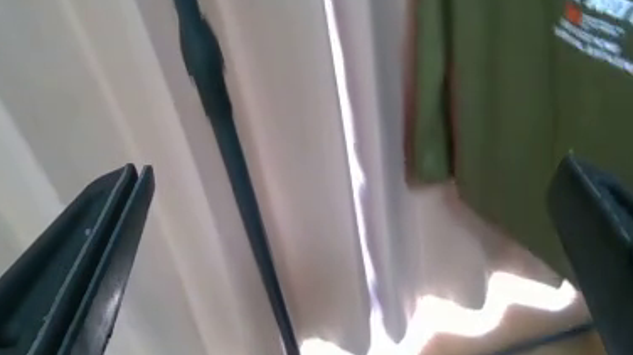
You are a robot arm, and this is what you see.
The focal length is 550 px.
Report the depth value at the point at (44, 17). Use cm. 57.1 cm.
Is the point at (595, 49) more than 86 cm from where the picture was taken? No.
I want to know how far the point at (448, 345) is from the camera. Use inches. 42.7 in.
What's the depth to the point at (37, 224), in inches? 28.0 in.
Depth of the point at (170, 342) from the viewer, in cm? 95.3 cm.
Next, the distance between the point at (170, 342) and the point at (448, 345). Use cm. 54.0 cm.
